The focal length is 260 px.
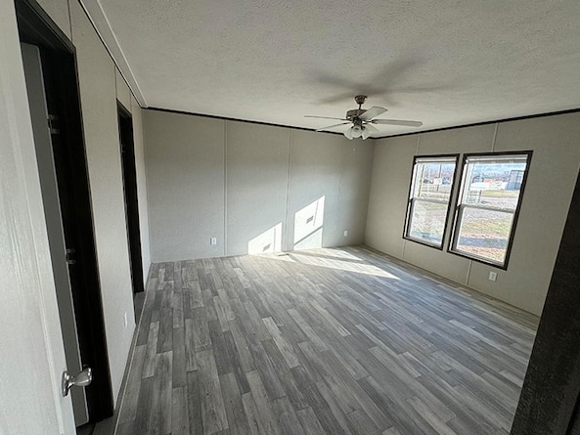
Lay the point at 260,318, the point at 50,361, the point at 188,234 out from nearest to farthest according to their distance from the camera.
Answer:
the point at 50,361 < the point at 260,318 < the point at 188,234

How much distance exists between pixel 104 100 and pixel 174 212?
8.54ft

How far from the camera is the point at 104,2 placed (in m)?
1.40

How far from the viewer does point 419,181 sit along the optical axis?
15.8 ft

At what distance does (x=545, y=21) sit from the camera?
137cm

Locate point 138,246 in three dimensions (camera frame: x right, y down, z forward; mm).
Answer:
(-1891, 366, 3216)

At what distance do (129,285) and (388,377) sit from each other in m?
2.40

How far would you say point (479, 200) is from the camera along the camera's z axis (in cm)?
382

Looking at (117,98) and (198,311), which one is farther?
(198,311)

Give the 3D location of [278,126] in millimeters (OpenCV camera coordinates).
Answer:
(-214, -1651, 4708)

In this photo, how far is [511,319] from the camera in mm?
3139

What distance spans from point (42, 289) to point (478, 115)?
4305mm

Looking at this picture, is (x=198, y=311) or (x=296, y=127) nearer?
(x=198, y=311)

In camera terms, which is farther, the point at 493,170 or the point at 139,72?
the point at 493,170

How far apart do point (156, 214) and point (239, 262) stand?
1.54 metres

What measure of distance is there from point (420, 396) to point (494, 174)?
3.21 m

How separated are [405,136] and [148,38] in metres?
4.48

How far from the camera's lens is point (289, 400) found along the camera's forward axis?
1.86 m

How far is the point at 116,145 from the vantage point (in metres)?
2.05

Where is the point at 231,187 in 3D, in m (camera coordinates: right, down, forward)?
(-1.03, -0.53, 4.53)

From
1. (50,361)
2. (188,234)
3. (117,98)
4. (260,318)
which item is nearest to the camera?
(50,361)

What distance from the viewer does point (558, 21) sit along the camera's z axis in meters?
1.37

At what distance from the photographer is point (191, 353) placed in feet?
7.52
